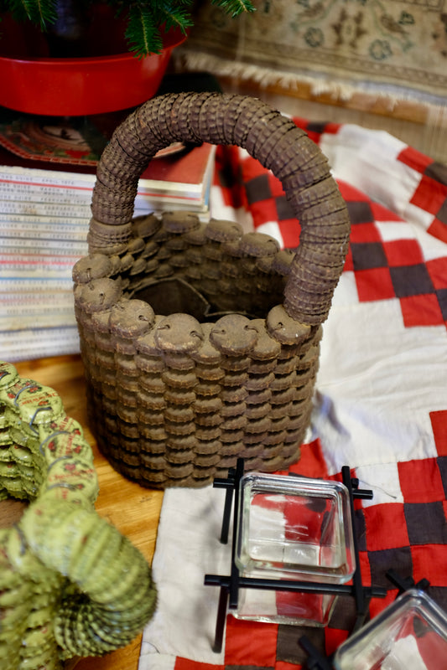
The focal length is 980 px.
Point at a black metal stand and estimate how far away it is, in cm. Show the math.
Position in the image: (282, 585)
Opposite edges: (221, 542), (386, 590)
Apparent span = √((386 − 221)² + (590 − 542)²) = 172 px
True span ≈ 10.6 cm
Depth = focal length × true span / apparent span = 980 × 10.6 / 172 = 60.4 cm
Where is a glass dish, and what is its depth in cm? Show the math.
Position in the image: (293, 545)
Opposite edges: (289, 624), (296, 476)
Apparent span = √((296 − 289)² + (624 − 476)²) = 148 px
True span ≈ 10.1 cm
Depth = focal length × true span / apparent span = 980 × 10.1 / 148 = 66.9 cm
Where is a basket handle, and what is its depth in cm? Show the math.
Position in the image: (262, 147)
Opposite edges: (122, 125), (348, 238)
Apparent span = √((348 − 122)² + (238 − 125)²) = 253 px
True span ≈ 16.7 cm
Depth = focal length × true span / apparent span = 980 × 16.7 / 253 = 64.7 cm
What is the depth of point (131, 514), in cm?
72.8
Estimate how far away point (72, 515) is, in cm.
51.9
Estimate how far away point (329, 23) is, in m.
0.876
